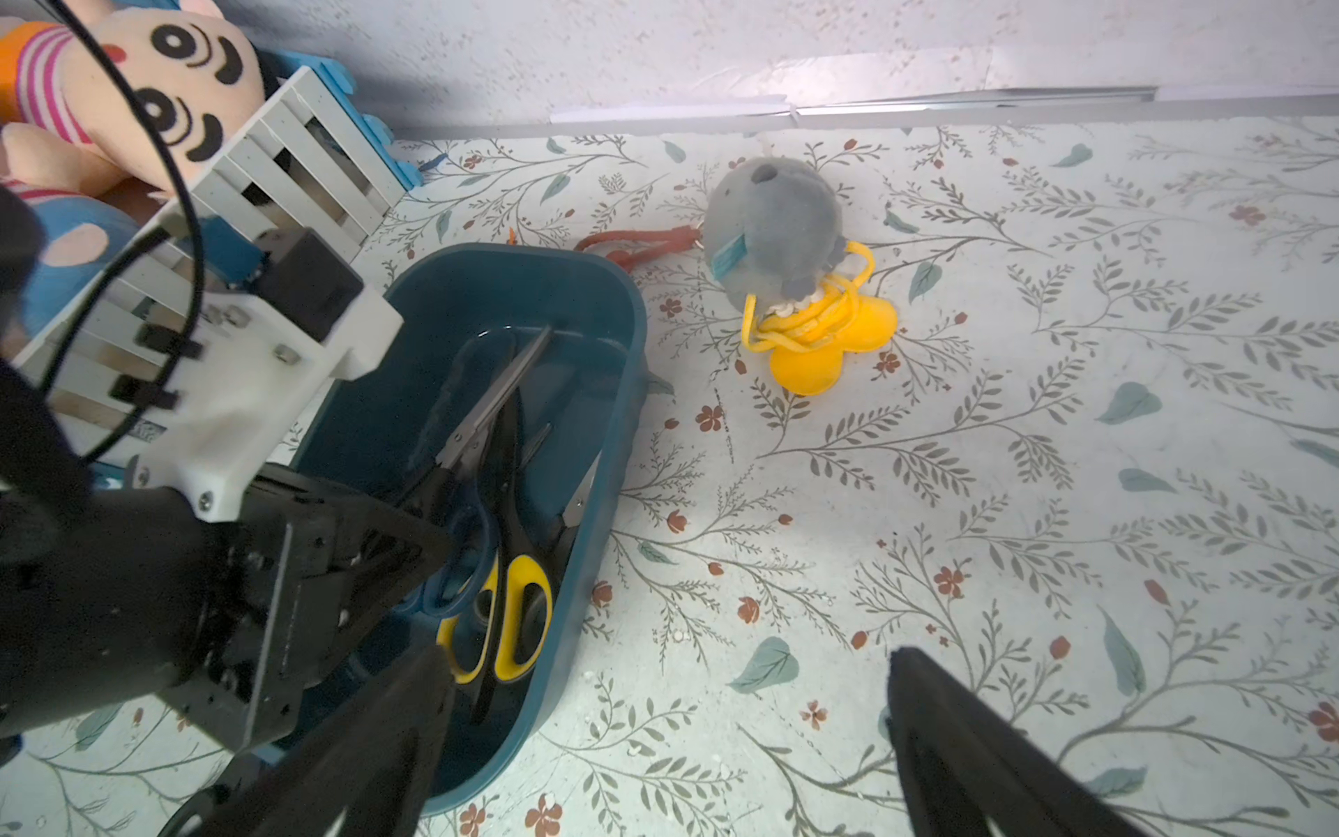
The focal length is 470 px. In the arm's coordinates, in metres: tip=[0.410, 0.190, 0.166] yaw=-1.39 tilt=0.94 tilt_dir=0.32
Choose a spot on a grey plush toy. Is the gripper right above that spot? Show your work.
Grey plush toy: at (774, 204)
Going straight down, the gripper lands at: (722, 669)
Offset right in the image: about 0.041 m
Offset up in the image: about 0.200 m
Image right, in the arm's axes = (cos(yaw), sin(yaw)) = (cos(-1.39), sin(-1.39)) = (0.180, -0.984)
Image up, in the arm's axes = (-sin(yaw), cos(yaw)) = (0.984, 0.180)
Move = offset right * image right + offset up * image up = 0.041 * (0.180, -0.984) + 0.200 * (0.984, 0.180) = (0.204, -0.004) m
New position = tip + move = (0.410, 0.190) + (0.204, -0.004) = (0.614, 0.186) m
Length of the move = sqrt(0.204^2 + (-0.004)^2) = 0.204 m
Lined up (within 0.02 m)? 0.204 >= 0.02, so no
